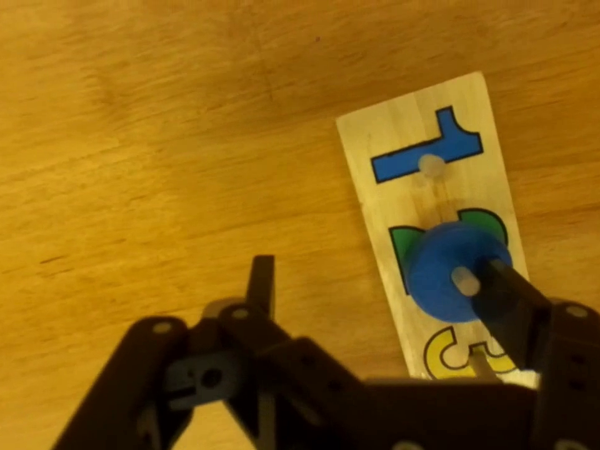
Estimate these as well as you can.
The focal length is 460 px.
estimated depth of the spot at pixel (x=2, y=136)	7 inches.
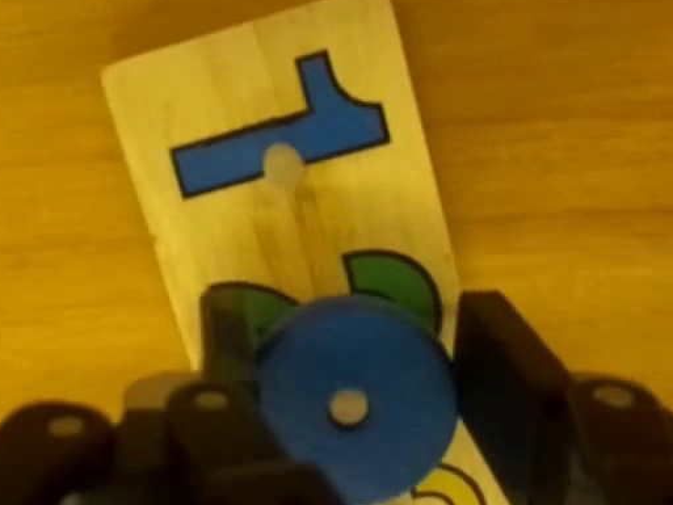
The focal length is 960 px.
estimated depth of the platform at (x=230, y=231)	8 inches.
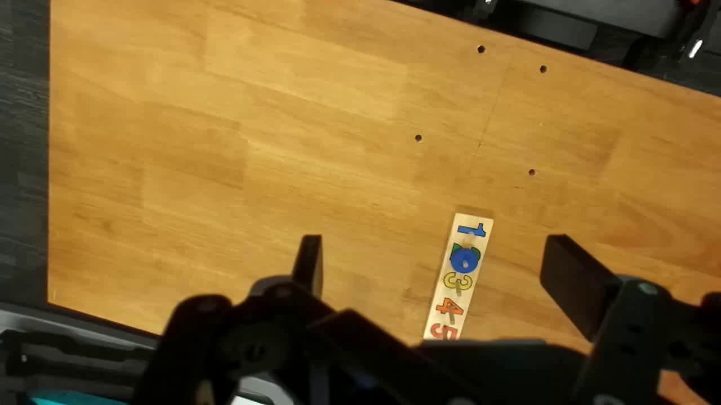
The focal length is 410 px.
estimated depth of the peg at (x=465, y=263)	24 inches.
